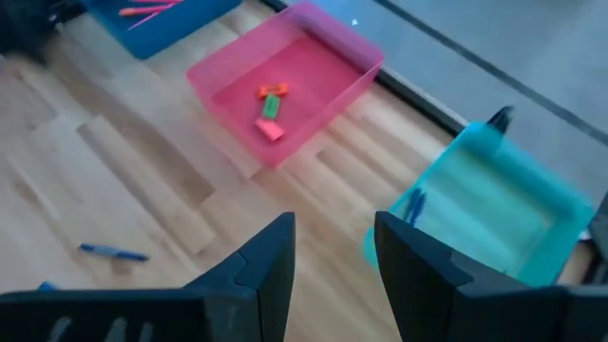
Q1. Relative to the gripper, how far over to the left or right is the teal bin near (503, 212) (meters)?
A1. Around 0.275 m to the right.

Q2. How far past the fingertips, in the pointing direction, is the teal bin near (503, 212) (meters)?
A2. 0.307 m or so.

